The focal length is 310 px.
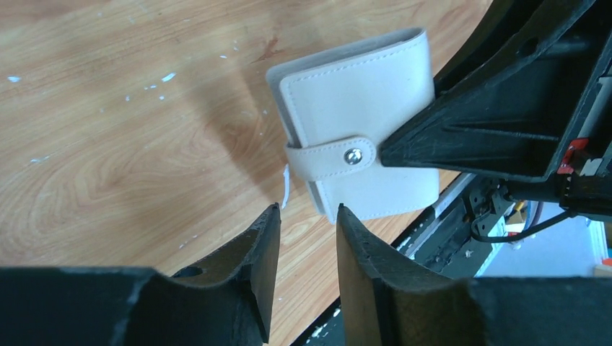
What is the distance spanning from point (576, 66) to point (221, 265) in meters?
0.154

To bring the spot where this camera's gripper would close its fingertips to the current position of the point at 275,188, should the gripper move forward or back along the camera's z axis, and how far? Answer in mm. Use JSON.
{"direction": "forward", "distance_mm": 81}

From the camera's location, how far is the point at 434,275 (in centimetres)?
7.3

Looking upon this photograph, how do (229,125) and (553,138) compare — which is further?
(229,125)

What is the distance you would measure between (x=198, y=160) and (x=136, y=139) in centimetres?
3.7

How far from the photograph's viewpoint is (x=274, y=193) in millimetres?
231

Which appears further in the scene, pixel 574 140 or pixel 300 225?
pixel 300 225

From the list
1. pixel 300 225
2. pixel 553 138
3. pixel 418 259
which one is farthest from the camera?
pixel 418 259

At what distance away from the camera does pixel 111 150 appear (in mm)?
173

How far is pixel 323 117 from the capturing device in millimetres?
156

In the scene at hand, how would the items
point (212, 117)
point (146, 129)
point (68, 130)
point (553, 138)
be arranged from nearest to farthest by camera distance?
point (553, 138), point (68, 130), point (146, 129), point (212, 117)

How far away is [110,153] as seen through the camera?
0.172 metres

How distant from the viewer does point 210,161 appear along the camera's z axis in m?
0.203

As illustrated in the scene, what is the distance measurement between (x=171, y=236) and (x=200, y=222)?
0.019 meters

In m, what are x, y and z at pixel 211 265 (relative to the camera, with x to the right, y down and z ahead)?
(-0.026, 0.023, 0.079)

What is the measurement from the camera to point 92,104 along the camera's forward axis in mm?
167

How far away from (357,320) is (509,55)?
123 mm

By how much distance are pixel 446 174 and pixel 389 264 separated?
0.299 m

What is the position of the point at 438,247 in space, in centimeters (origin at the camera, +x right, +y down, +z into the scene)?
(14.1, 8.0, 34.6)

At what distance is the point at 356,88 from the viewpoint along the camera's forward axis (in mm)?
147

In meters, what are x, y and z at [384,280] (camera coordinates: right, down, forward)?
(0.015, 0.022, 0.066)

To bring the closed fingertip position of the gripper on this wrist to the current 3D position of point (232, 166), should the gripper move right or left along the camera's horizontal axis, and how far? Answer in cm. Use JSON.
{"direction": "left", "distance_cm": 5.2}

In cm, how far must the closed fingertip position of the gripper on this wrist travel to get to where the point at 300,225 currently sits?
9.8

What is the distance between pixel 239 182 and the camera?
0.215m

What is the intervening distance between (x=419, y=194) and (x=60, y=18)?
0.215 metres

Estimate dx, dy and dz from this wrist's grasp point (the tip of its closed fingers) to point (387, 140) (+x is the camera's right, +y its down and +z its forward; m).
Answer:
(0.041, -0.036, 0.014)

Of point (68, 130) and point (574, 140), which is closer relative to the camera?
point (574, 140)
